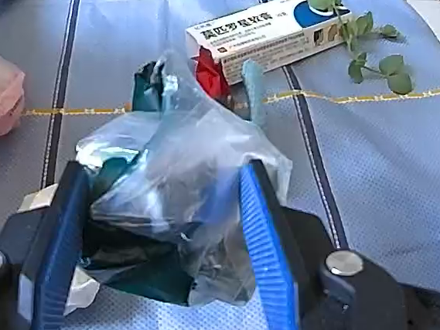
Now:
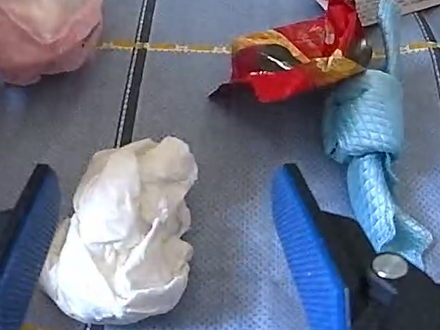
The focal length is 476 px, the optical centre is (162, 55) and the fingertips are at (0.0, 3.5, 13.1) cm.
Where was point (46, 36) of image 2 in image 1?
out of view
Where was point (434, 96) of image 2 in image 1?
[297, 134]
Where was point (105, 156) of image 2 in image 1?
[32, 197]
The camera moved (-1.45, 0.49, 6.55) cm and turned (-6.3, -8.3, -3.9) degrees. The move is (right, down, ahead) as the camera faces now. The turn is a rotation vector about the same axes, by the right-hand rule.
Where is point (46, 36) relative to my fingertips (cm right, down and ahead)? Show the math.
Match in image 1: out of view, so can't triangulate
Depth by eye ~ 20.0 cm
Right of the camera = (x - centre x) * depth / focal length = (46 - 162) * 20.0 / 476 = -4.9 cm
Down from the camera = (y - centre y) * depth / focal length = (36 - 55) * 20.0 / 476 = -0.8 cm
From the fingertips = (right, down, depth) - fingertips = (-4.9, -0.8, 20.0) - (0.0, 3.5, 13.1) = (-4.9, -4.3, 6.9) cm
Is that point where the fingertips would close? no
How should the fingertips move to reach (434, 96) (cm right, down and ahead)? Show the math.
Match in image 1: (297, 134)
Lens distortion: too large to triangulate
Depth by eye ~ 21.7 cm
Right of the camera ~ 14.1 cm
Down from the camera ~ 2.1 cm
From the fingertips = (right, down, depth) - fingertips = (14.1, 2.1, 21.7) - (0.0, 3.5, 13.1) = (14.1, -1.4, 8.6) cm
Is that point where the fingertips would close? no
